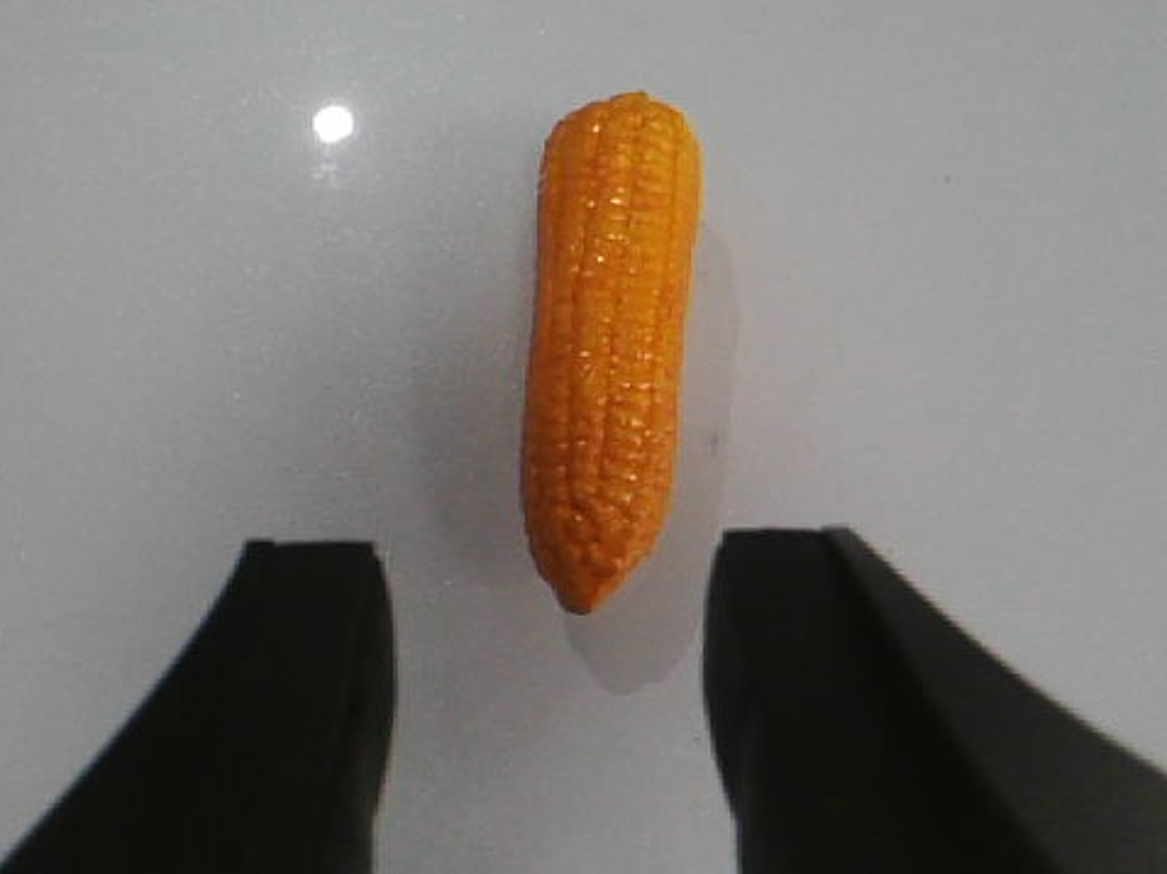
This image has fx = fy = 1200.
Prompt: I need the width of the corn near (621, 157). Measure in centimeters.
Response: 4

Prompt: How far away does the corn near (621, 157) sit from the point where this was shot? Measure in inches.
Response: 12

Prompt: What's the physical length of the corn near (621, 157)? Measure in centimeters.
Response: 13

